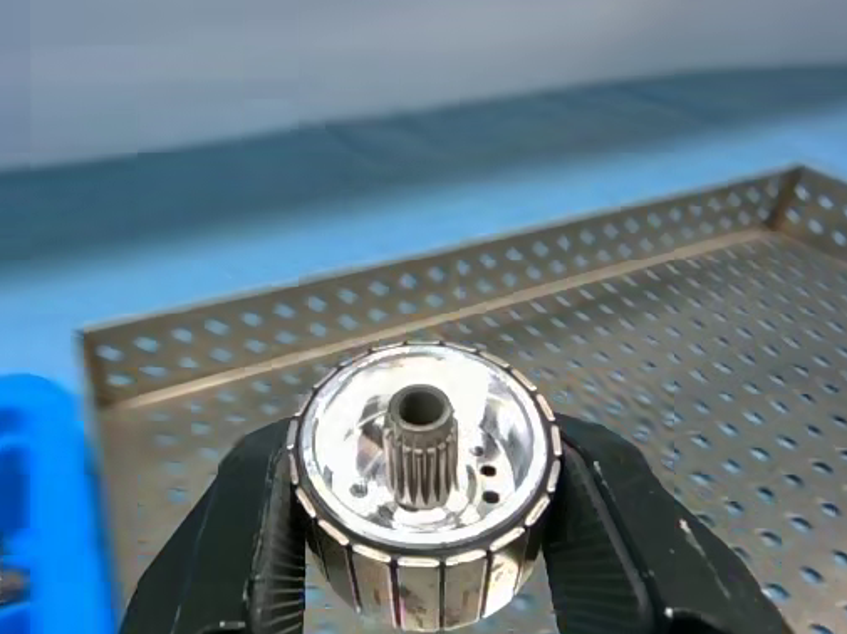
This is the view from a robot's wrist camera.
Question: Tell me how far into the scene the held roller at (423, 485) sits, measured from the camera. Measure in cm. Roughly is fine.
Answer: 8 cm

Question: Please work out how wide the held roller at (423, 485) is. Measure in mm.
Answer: 32 mm

